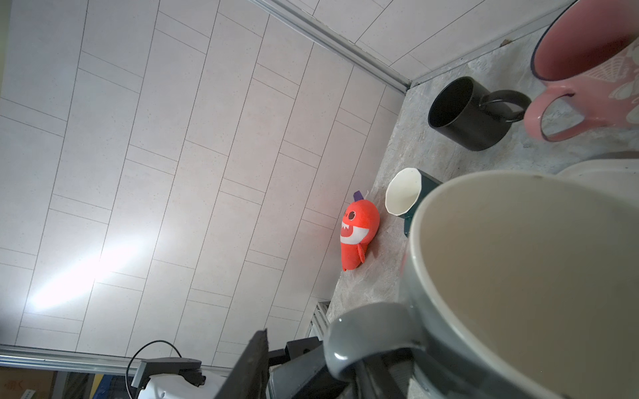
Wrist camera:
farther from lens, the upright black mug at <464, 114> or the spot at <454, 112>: The spot at <454, 112>.
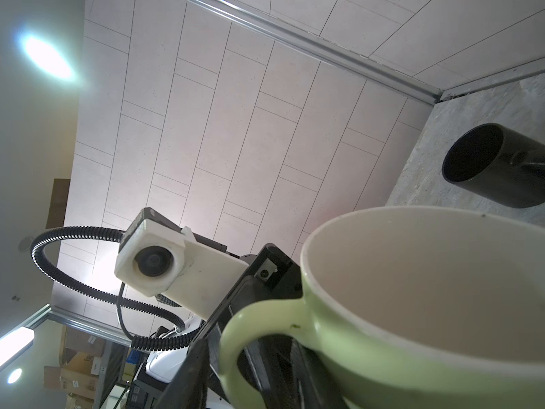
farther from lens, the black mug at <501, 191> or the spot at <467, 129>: The spot at <467, 129>.
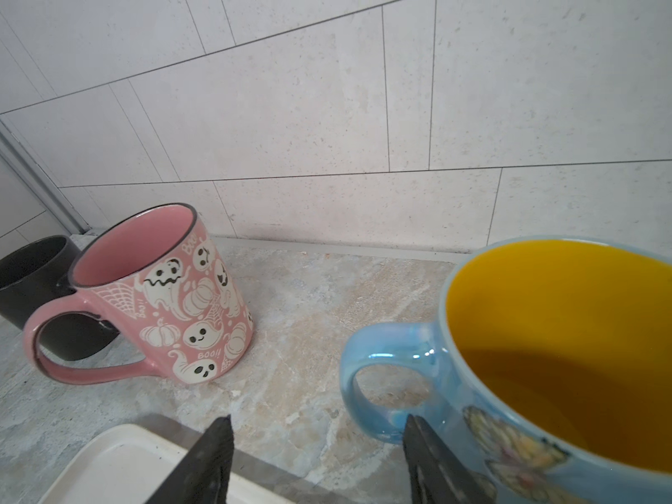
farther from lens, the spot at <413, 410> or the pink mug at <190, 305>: The pink mug at <190, 305>.
